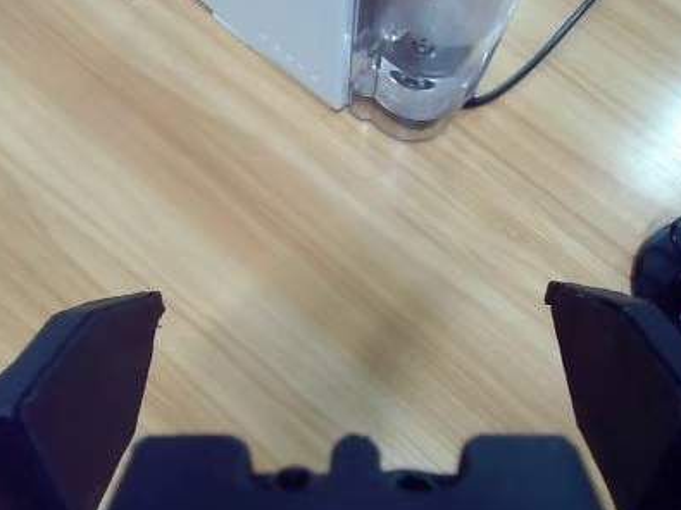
**Question:** Under 820 millimeters from the camera, the spot at pixel (361, 57)? Yes or no?
**Answer:** Yes.

**Question:** I need to know if the spot at pixel (674, 92) is closer than 300 millimeters to the camera. Yes or no?
**Answer:** No.

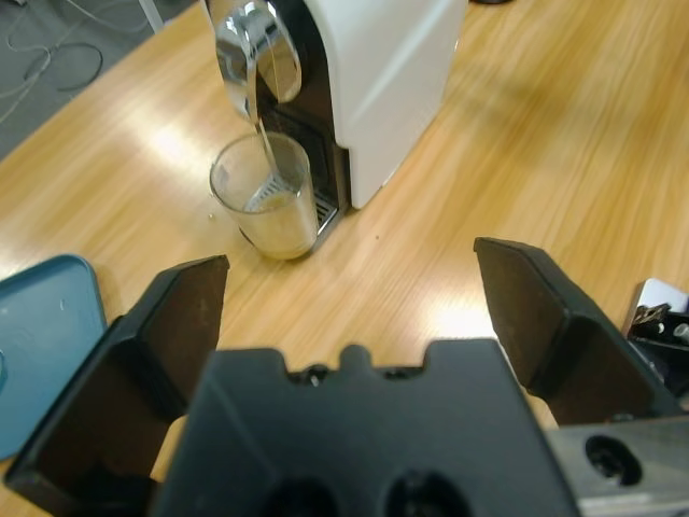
**Question:** Under 200 millimeters from the camera, the spot at pixel (323, 319)? Yes or no?
**Answer:** No.

**Question:** I need to know if the spot at pixel (646, 119) is closer than 200 millimeters to the camera. Yes or no?
**Answer:** No.

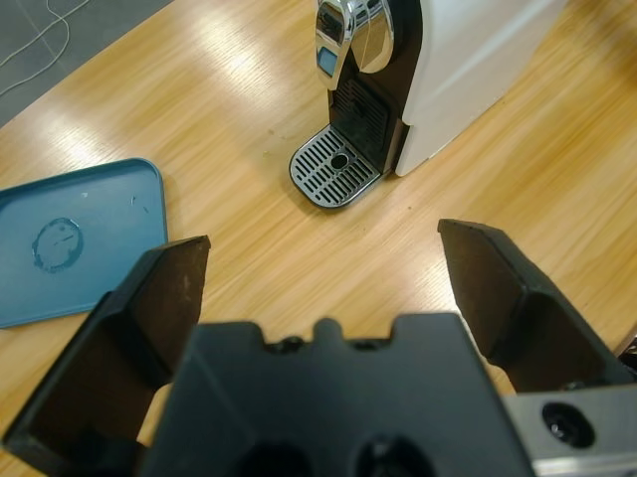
**Question:** Under 750 millimeters from the camera, the spot at pixel (30, 283)? Yes or no?
**Answer:** Yes.

**Question:** I need to know if the spot at pixel (45, 167) is closer than 700 millimeters to the camera. Yes or no?
**Answer:** Yes.

